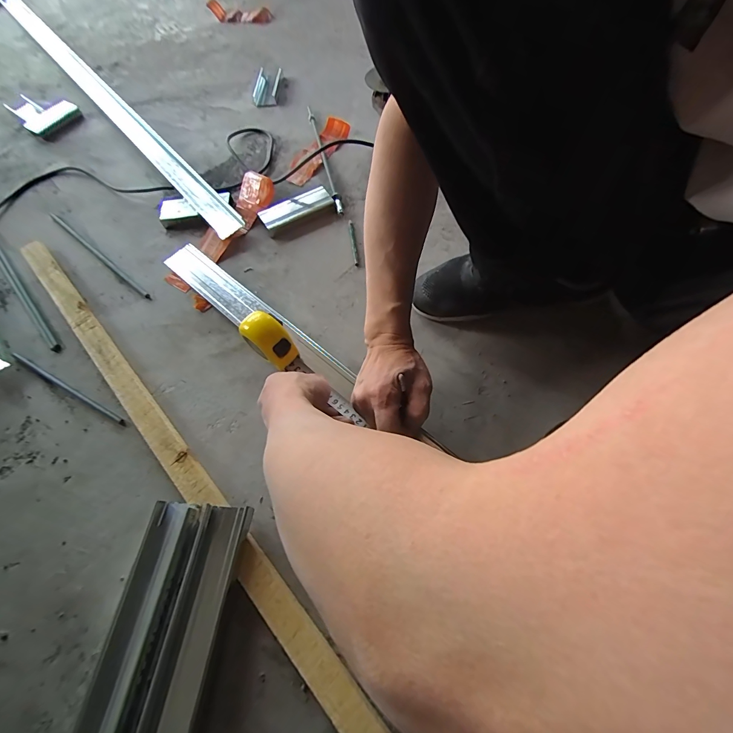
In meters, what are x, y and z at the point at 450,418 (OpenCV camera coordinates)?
(0.109, 0.068, 0.455)

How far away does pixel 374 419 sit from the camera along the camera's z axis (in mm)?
368

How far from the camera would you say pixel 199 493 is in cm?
40.8

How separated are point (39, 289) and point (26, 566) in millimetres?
419

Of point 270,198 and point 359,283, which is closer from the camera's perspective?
point 359,283

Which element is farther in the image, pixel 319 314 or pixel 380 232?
pixel 319 314

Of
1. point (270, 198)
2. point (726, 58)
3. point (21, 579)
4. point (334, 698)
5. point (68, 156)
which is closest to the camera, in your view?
point (726, 58)

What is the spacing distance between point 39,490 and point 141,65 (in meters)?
1.041

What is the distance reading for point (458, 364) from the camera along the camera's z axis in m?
0.487

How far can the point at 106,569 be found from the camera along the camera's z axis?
394 mm

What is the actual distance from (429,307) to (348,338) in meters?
0.125

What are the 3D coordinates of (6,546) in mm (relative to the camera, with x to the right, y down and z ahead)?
(-416, 208, 407)

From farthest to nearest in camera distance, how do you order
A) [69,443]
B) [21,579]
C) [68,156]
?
[68,156] > [69,443] > [21,579]

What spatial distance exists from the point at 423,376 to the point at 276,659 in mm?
323

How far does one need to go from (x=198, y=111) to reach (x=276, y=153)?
24.8cm

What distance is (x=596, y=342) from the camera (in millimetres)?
467

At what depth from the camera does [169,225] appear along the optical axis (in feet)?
2.031

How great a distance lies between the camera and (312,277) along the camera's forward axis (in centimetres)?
56.5

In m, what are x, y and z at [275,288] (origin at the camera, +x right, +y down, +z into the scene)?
(-0.144, -0.124, 0.557)

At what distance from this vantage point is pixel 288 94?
78.8cm

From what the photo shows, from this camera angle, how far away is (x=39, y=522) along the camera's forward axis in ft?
1.371

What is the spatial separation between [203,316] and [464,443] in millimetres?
422
